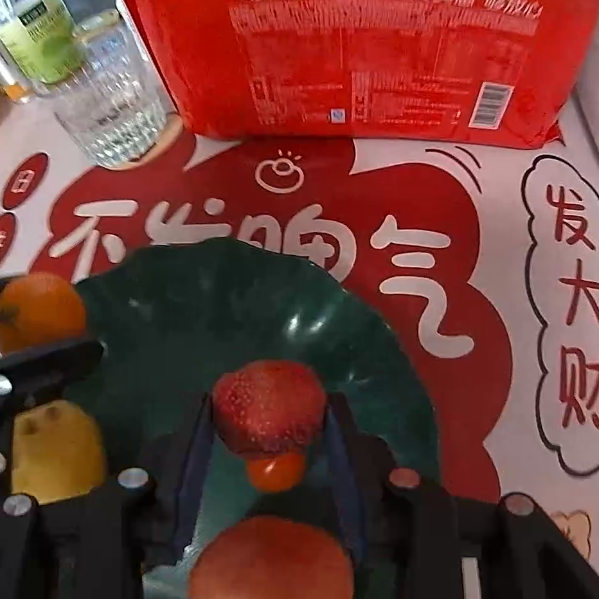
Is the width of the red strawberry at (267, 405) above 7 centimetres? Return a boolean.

false

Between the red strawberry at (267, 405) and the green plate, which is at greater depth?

the green plate

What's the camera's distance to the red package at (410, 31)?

15.9 centimetres

